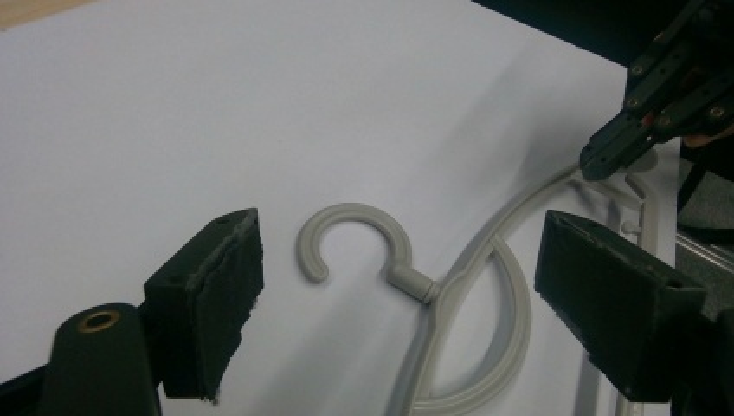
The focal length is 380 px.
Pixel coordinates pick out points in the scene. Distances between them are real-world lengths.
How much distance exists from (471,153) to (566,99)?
0.151m

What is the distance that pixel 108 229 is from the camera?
20.0 centimetres

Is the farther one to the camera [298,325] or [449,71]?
[449,71]

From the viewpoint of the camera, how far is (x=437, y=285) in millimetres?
205

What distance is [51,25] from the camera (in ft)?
0.960

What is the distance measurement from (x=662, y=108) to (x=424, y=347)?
0.654ft

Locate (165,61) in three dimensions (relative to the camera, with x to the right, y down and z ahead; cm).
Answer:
(-15.7, -11.4, 29.2)

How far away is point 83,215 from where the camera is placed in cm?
20.3

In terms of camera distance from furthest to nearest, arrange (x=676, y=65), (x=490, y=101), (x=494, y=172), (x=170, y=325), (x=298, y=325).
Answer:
1. (x=490, y=101)
2. (x=494, y=172)
3. (x=676, y=65)
4. (x=298, y=325)
5. (x=170, y=325)

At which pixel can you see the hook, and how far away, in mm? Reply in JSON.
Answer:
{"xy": [355, 215], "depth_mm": 231}

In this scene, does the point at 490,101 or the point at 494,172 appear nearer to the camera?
the point at 494,172

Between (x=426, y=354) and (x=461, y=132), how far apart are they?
0.187 meters

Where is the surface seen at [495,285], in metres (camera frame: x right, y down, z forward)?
(0.078, 0.046, 0.223)

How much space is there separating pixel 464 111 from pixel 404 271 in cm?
17.9

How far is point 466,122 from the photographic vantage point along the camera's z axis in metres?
0.315

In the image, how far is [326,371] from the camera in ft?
0.581

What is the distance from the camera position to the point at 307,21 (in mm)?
366

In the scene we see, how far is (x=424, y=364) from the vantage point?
18.0 cm
